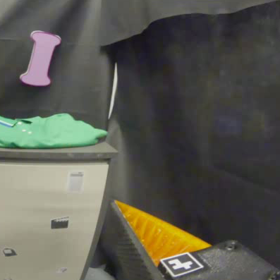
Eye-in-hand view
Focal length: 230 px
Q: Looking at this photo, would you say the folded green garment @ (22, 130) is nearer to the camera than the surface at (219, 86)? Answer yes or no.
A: Yes.
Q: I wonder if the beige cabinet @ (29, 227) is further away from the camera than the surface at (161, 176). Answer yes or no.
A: No.
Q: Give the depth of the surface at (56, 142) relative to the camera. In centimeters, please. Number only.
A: 45.3
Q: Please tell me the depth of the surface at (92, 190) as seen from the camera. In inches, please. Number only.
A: 19.4
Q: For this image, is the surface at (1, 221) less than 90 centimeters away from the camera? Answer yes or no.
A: Yes.
